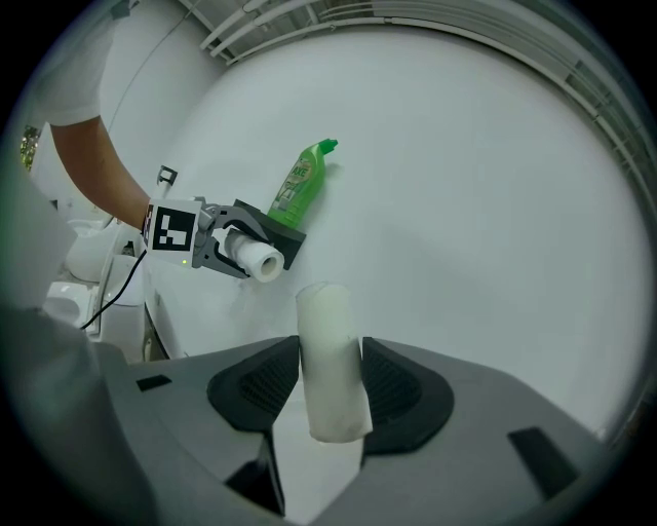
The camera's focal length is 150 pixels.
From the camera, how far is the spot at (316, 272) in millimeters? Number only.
341

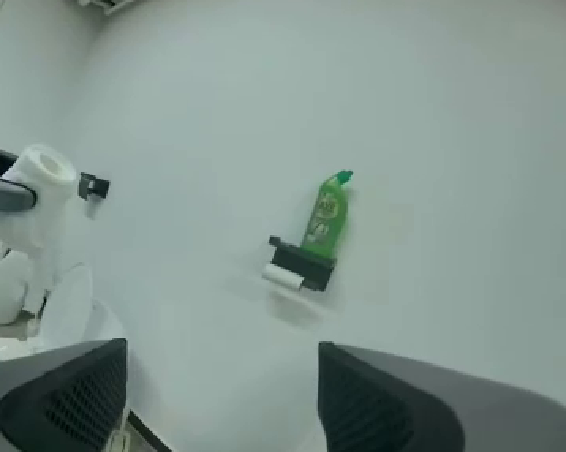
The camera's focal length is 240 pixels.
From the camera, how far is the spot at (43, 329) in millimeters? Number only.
560

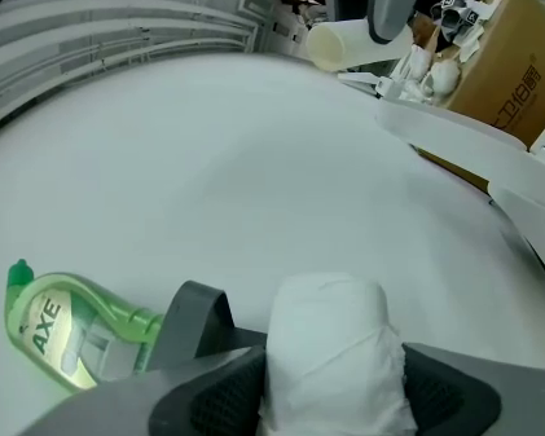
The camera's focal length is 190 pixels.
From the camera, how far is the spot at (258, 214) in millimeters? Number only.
273

